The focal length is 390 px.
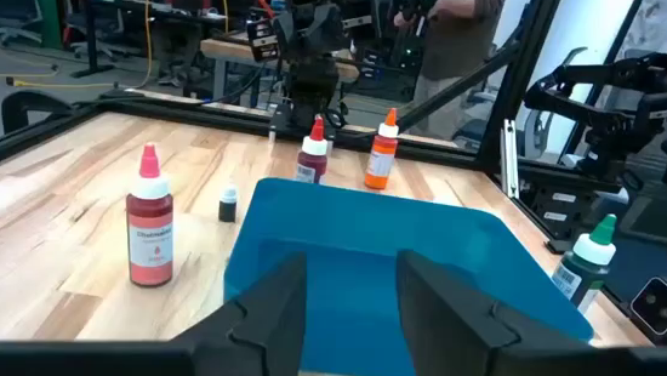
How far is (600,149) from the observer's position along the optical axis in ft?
2.644

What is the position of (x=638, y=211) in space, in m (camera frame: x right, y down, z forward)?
(1.192, 0.094, 1.563)

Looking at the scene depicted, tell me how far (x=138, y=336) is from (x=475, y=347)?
0.917 ft

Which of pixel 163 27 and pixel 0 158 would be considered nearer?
pixel 0 158

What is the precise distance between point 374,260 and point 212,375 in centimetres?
39.4

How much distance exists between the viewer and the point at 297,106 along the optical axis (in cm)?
72.9

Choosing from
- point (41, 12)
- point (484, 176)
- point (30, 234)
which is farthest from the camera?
point (41, 12)

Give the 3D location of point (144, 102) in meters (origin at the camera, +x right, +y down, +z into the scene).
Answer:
(-0.364, -0.164, 0.746)

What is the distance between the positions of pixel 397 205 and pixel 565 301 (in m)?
0.175

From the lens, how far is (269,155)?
660mm

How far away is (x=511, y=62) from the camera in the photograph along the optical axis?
0.704 m

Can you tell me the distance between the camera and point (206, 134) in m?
0.698

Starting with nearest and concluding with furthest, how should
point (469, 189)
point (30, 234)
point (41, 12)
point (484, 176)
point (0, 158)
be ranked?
point (30, 234) → point (0, 158) → point (469, 189) → point (484, 176) → point (41, 12)

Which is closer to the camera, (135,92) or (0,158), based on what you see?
(0,158)

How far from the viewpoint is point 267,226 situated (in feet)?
1.366

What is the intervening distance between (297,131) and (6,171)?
0.437m

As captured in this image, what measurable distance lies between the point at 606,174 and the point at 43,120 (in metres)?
1.019

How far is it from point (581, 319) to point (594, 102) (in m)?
0.768

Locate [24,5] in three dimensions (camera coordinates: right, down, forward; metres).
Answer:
(-3.034, -1.793, 3.770)

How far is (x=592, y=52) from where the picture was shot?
2.491 metres

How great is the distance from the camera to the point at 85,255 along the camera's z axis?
34.1cm

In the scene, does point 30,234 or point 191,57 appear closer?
point 30,234

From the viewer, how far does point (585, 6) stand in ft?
7.944
